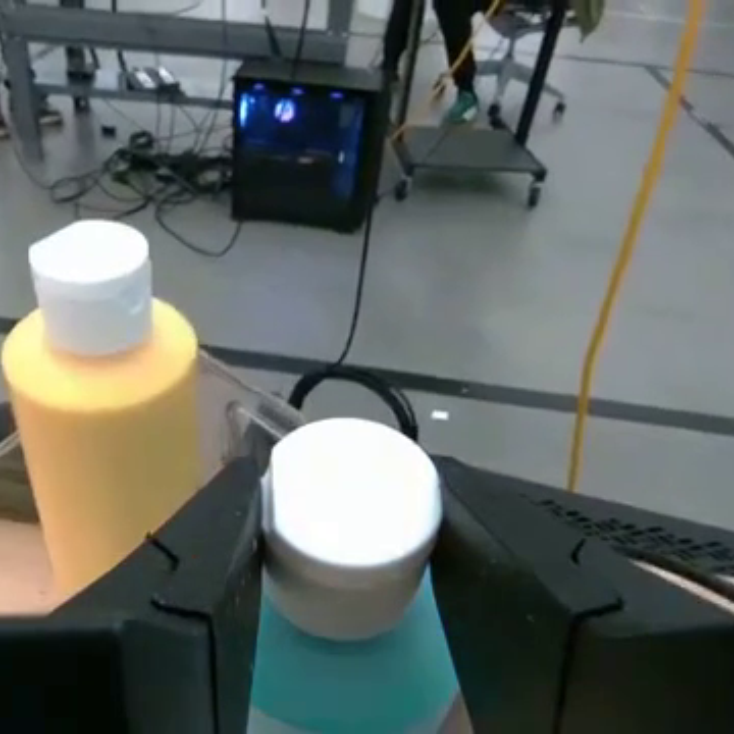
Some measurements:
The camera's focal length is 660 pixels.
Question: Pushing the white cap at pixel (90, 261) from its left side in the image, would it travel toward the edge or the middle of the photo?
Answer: The middle

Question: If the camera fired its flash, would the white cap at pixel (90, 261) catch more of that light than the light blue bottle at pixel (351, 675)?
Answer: No

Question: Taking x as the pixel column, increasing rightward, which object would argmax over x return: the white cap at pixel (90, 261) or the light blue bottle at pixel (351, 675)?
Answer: The light blue bottle

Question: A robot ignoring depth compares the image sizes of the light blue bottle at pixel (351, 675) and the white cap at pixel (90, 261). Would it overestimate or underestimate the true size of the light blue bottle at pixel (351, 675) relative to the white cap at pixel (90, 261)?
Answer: Overestimate

